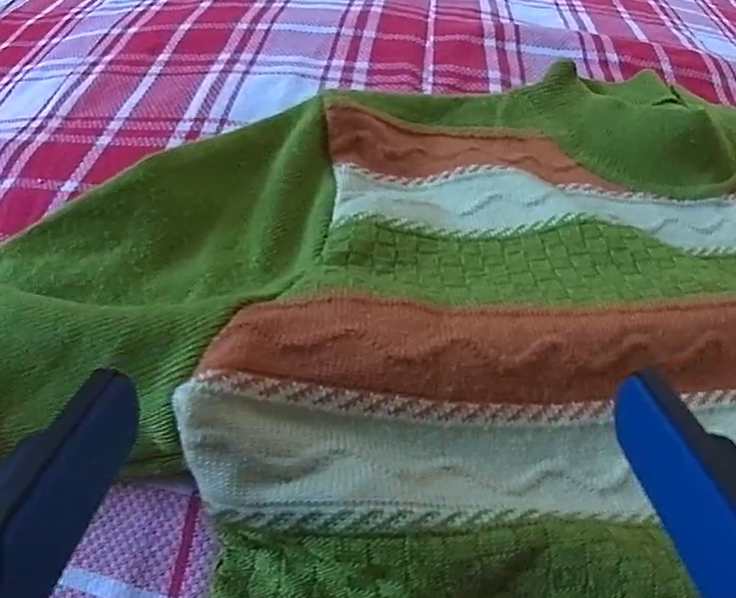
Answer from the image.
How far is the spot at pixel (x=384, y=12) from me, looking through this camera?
0.358 meters.
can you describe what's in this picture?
a green knit sweater with orange and white stripes is laid out on a red and white plaid cloth, with two blue gripper fingers at the bottom edges.
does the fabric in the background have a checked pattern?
yes, it's plaid
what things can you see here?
a striped sweater, a plaid cloth and two gripper fingers
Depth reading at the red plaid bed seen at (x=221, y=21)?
0.346 meters.
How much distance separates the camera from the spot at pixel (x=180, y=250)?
0.210 meters.
